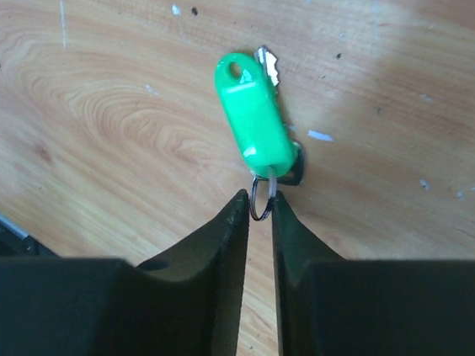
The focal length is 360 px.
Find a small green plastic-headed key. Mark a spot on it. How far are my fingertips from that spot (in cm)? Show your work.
Where the fingertips would meet: at (260, 199), depth ≈ 14.9 cm
Small green plastic-headed key: at (244, 87), depth ≈ 12.5 cm
Ahead = object depth - fingertip depth = 12.5 - 14.9 = -2.4 cm
Right of the fingertips ≈ -0.4 cm
Down from the fingertips ≈ -4.2 cm
Straight-line distance = sqrt(ahead^2 + right^2 + down^2) = sqrt((-2.4)^2 + (-0.4)^2 + (-4.2)^2) = 4.9 cm
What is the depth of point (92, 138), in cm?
19.9
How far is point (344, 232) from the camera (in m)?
0.143
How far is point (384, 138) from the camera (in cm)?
11.7
